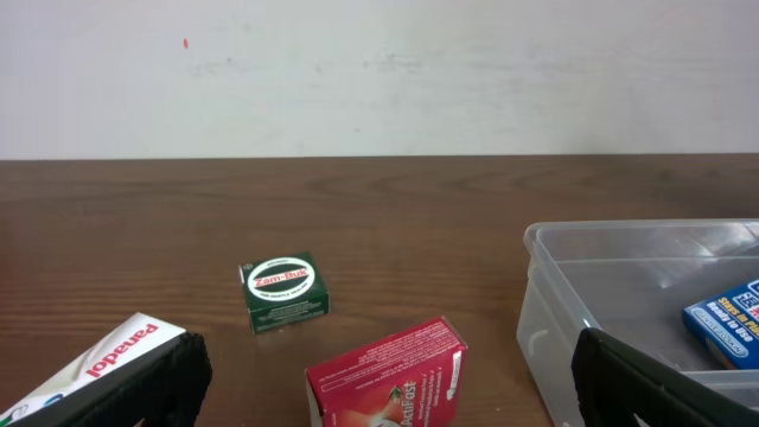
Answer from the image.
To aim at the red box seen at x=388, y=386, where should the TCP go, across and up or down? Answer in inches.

right: 0.1, then down: 3.6

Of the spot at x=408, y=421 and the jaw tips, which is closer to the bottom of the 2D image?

the spot at x=408, y=421

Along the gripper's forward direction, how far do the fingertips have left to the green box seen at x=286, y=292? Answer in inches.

7.2

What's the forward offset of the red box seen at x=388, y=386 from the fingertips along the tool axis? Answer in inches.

2.6

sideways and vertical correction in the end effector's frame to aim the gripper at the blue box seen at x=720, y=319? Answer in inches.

right: 9.9, then down: 4.8

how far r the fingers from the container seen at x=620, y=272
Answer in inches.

10.6

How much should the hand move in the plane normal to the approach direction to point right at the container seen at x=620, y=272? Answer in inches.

right: 7.2, then down: 3.8

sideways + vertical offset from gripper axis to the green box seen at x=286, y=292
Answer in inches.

left: 3.1, then down: 4.8

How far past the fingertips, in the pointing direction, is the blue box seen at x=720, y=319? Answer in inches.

5.9

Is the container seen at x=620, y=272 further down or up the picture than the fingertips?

up

